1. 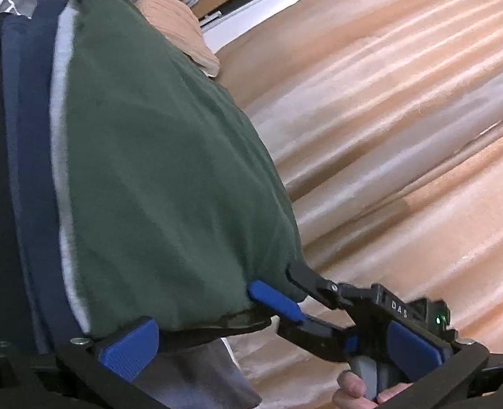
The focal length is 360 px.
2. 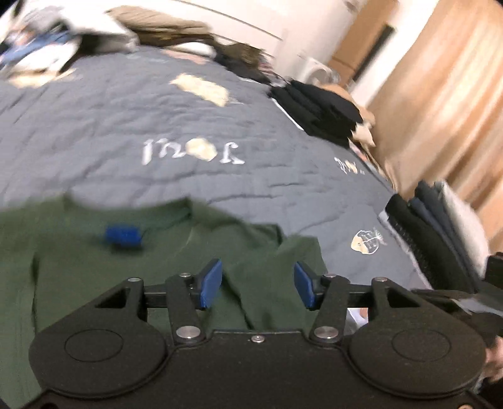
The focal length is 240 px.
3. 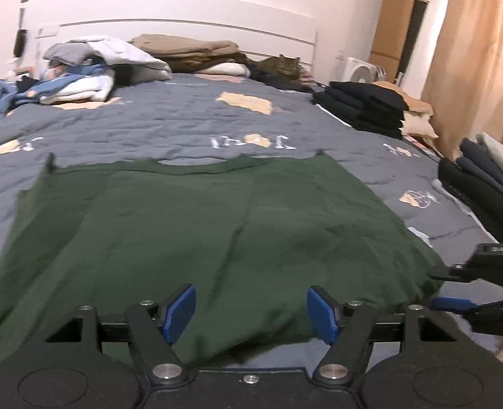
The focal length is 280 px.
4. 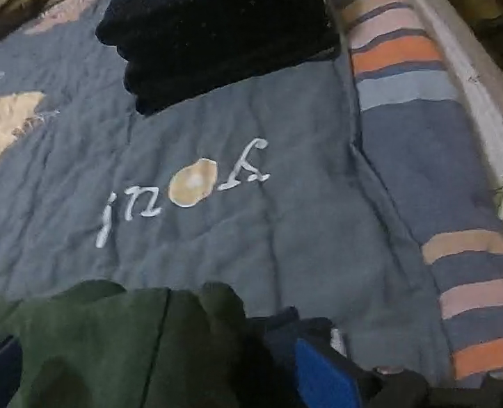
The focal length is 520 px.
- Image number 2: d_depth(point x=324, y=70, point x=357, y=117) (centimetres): 75
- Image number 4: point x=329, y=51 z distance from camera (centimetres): 60
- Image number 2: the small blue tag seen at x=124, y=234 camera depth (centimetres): 21
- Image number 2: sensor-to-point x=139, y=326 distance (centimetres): 6
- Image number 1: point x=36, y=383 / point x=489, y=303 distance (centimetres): 108
